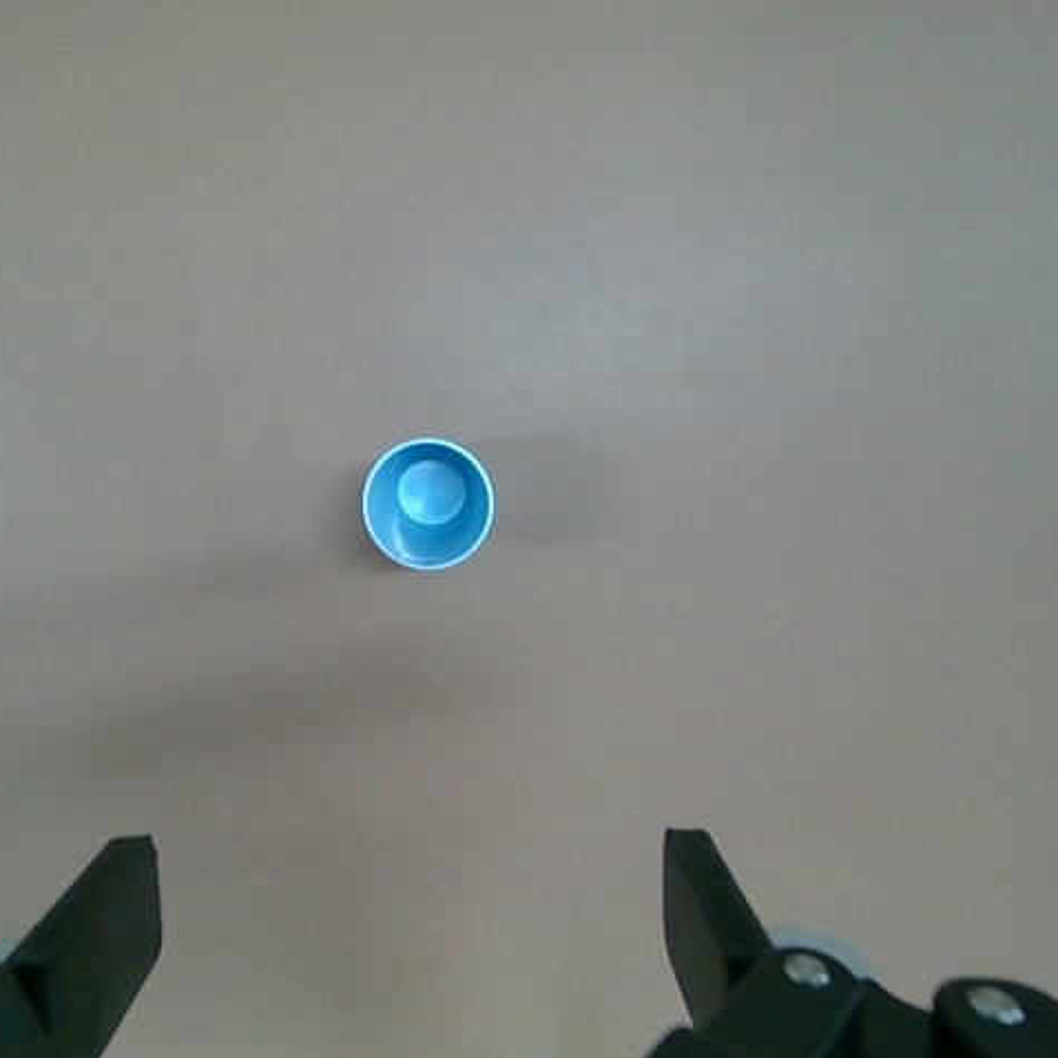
Estimate the distance from the camera to the light blue cup. (in cm) No need to be exact. Answer in JSON.
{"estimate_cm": 61}
how wide would u say the light blue cup is
(in cm) No need to be exact. Answer in JSON.
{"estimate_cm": 9}
